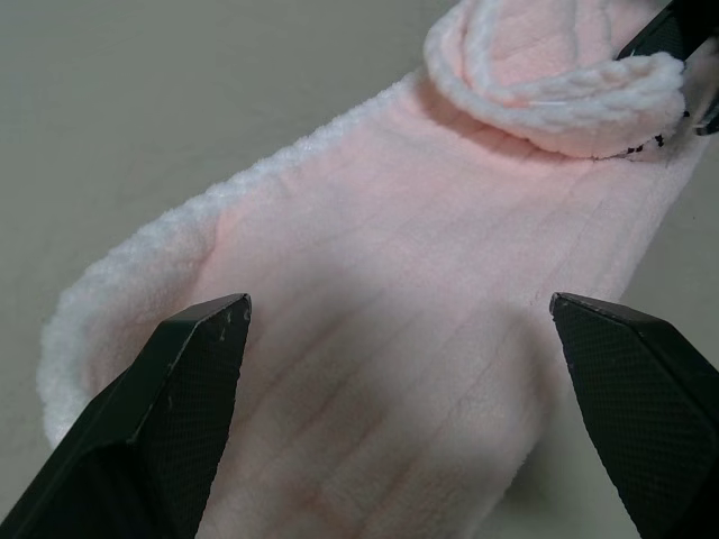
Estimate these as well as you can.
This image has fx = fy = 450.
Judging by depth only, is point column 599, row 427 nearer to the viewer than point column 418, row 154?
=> Yep.
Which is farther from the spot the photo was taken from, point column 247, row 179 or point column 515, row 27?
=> Point column 515, row 27.
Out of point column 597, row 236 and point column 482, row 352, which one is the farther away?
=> Point column 597, row 236.
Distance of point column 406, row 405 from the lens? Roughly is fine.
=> 105mm.
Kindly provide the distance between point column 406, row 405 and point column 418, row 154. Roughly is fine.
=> 101mm.
